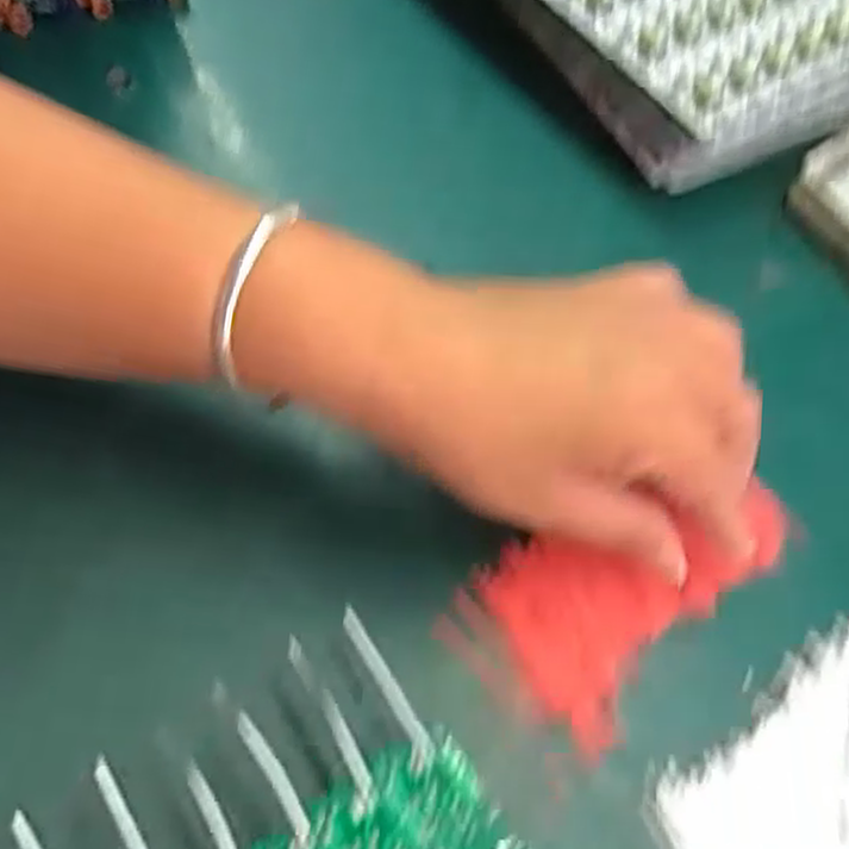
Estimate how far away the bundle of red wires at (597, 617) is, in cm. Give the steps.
Edge pixels: (758, 479), (541, 718)
True span ≈ 10.6 cm
Span in pixels = √((758 − 541)² + (718 − 479)²) = 323 px
Focal length ≈ 940 px
Depth = focal length × true span / span in pixels = 940 × 10.6 / 323 = 30.8 cm
